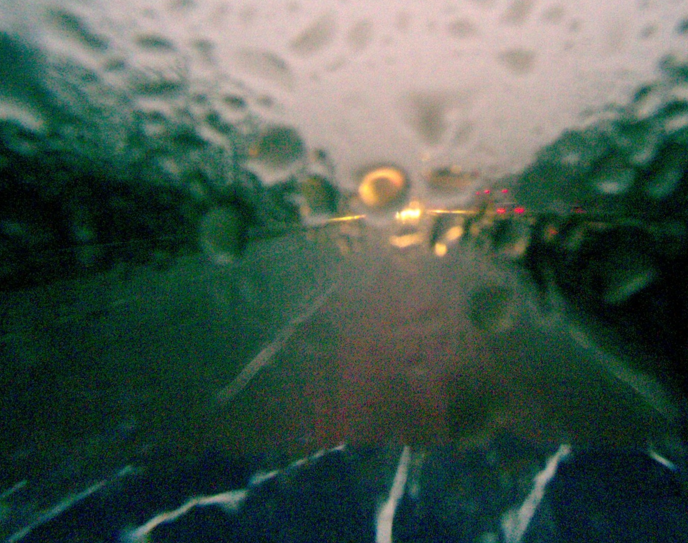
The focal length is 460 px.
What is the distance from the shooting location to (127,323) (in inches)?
319

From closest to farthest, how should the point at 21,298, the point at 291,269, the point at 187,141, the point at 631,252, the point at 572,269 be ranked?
the point at 631,252
the point at 572,269
the point at 21,298
the point at 291,269
the point at 187,141

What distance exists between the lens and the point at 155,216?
61.8 metres

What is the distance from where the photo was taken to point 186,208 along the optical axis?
57403mm

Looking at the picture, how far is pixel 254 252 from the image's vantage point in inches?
831

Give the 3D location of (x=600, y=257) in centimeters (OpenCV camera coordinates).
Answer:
(494, -25, 836)

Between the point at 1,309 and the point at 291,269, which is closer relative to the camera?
the point at 1,309

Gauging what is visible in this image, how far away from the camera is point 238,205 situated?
75.4m

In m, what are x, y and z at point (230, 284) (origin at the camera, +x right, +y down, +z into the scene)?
(-2.63, 0.25, 11.77)

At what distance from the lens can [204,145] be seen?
59.4 meters

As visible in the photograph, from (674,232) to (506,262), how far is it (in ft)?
23.1

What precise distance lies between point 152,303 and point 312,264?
6068mm

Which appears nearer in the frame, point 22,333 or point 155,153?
point 22,333

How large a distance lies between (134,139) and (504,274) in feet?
203

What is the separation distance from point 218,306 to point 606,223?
7.53 metres

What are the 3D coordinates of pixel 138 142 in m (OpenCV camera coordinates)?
(-26.09, -16.88, 62.80)

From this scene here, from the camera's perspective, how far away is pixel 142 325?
7.98 m

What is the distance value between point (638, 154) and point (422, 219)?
3339 inches

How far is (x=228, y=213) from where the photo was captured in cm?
6179

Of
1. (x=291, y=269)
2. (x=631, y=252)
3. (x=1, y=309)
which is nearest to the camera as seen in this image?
(x=631, y=252)

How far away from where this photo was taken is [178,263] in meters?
18.0

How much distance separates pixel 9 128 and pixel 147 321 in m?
38.6

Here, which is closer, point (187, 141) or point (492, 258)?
point (492, 258)
